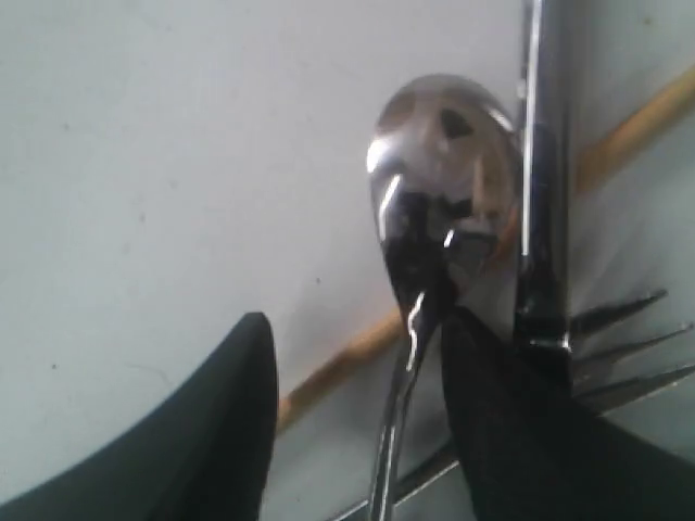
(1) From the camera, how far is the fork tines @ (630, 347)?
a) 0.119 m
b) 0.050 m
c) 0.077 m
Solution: a) 0.119 m
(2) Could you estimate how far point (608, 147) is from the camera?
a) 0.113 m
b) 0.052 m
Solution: a) 0.113 m
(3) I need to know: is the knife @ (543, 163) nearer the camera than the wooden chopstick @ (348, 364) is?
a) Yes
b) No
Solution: a) Yes
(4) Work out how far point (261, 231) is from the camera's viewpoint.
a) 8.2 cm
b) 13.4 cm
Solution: b) 13.4 cm
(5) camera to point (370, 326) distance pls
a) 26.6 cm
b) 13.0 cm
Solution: b) 13.0 cm
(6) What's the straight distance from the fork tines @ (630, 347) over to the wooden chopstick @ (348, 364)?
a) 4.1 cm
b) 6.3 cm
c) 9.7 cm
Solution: b) 6.3 cm
